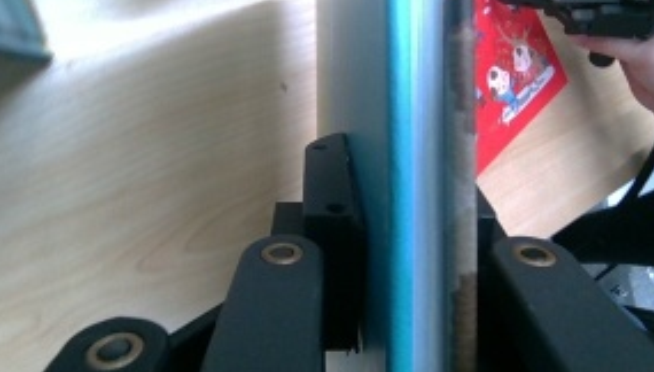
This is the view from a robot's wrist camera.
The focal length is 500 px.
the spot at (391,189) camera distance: 6.9cm
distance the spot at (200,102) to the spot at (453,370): 26.2cm
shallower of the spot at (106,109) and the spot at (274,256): The spot at (274,256)
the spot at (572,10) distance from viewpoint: 38.6cm
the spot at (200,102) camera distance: 30.0cm
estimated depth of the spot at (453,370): 6.7cm
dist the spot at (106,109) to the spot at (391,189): 24.7cm
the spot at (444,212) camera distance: 6.7cm
